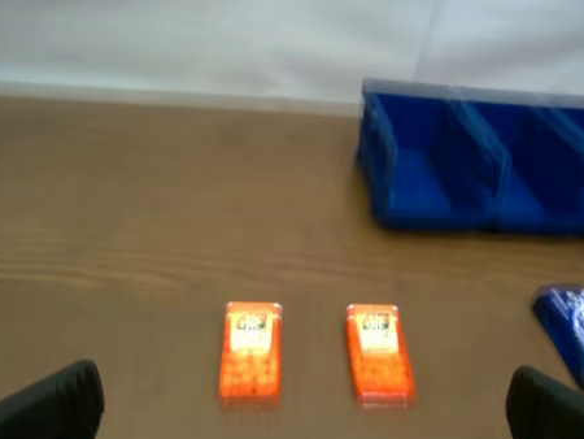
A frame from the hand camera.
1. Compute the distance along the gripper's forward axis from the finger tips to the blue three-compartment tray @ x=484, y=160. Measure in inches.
about 11.8 in
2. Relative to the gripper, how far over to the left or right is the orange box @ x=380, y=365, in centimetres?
4.7 cm right
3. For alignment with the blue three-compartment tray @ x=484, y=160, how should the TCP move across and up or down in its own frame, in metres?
0.148 m right / 0.033 m down
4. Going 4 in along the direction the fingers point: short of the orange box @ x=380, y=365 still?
yes
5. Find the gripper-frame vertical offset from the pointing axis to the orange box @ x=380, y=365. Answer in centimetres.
12.7 cm down
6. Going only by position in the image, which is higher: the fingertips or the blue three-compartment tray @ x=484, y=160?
the blue three-compartment tray @ x=484, y=160
